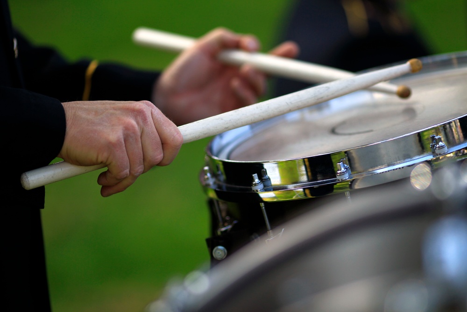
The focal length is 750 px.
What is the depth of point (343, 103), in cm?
89.9
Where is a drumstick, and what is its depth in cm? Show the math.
Pixel: (239, 118)
Endpoints: (21, 182), (419, 64)
Size in the image = √((419 − 21)² + (182 − 64)²) = 415 px
True size ≈ 39.0 cm
Distance from the camera = focal length × true size / size in the image = 750 × 39.0 / 415 = 70.5 cm
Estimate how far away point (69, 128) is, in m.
0.663
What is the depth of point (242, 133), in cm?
87.3
